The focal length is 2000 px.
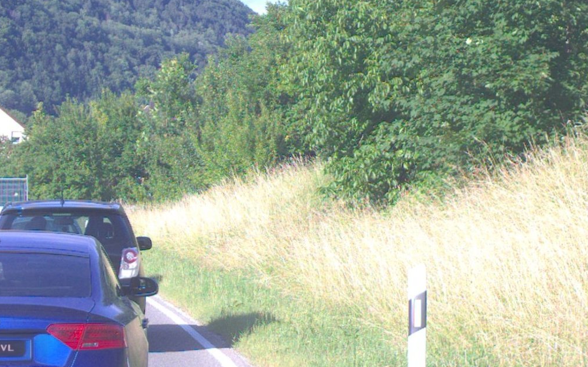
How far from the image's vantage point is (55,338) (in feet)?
35.2

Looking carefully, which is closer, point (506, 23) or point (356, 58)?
point (506, 23)

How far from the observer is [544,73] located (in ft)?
109

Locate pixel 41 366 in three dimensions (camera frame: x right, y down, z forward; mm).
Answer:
(-1352, 974, 10690)

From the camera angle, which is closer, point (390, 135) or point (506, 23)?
point (506, 23)

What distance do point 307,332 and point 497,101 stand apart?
47.1 feet

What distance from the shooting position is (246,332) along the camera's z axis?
76.8ft

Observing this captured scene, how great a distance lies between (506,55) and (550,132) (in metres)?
1.55

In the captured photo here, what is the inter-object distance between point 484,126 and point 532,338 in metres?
19.1

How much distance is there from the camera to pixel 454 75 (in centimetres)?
3560

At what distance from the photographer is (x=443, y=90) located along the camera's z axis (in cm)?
4064

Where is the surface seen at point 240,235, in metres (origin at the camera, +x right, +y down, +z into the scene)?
(-1.08, 1.05, 41.04)

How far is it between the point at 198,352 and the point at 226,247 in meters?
20.1

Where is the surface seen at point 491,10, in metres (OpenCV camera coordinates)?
(3.33, -2.90, 34.10)

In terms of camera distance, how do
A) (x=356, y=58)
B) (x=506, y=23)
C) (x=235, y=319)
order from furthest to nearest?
(x=356, y=58) → (x=506, y=23) → (x=235, y=319)

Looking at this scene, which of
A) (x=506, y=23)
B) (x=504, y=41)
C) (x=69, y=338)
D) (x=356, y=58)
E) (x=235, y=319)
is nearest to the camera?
(x=69, y=338)

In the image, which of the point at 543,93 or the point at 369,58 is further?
the point at 369,58

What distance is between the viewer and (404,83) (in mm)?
40428

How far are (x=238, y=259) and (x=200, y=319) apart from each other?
11.0 metres

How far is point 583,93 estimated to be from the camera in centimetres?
3457

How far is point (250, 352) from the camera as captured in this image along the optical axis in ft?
69.7

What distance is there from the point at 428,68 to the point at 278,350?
15.8 metres

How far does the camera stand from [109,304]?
36.2 ft
